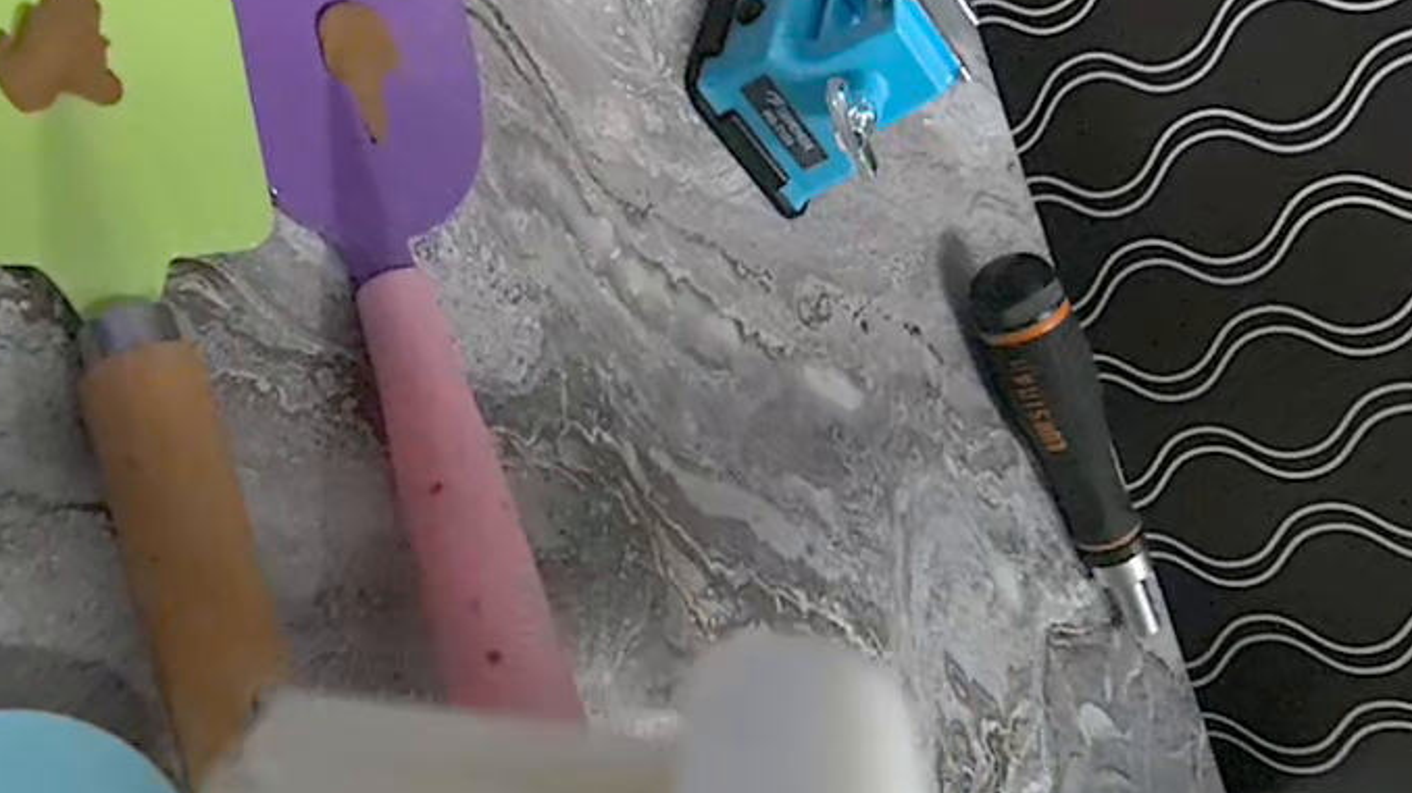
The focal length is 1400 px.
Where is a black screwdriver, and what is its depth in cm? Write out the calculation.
Location: (1023, 307)
Edges: (1003, 256), (1125, 621)
Apparent size = √((1125 - 1003)² + (621 - 256)²) = 385 px
Actual size ≈ 15.4 cm
Distance = focal length · actual size / apparent size = 1400 · 15.4 / 385 = 56.0 cm
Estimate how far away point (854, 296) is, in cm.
47.6
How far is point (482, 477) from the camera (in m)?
0.292
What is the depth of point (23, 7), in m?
0.268
